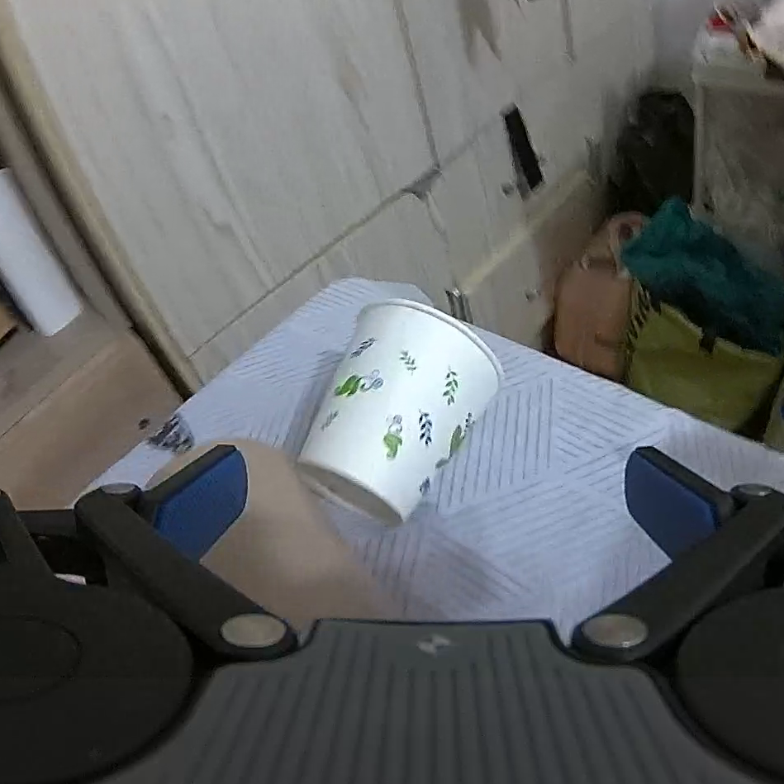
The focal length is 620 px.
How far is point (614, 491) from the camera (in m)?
0.25
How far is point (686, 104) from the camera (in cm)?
109.3
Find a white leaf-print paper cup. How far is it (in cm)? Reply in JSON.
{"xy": [415, 382], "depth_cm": 24.8}
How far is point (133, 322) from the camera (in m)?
0.57
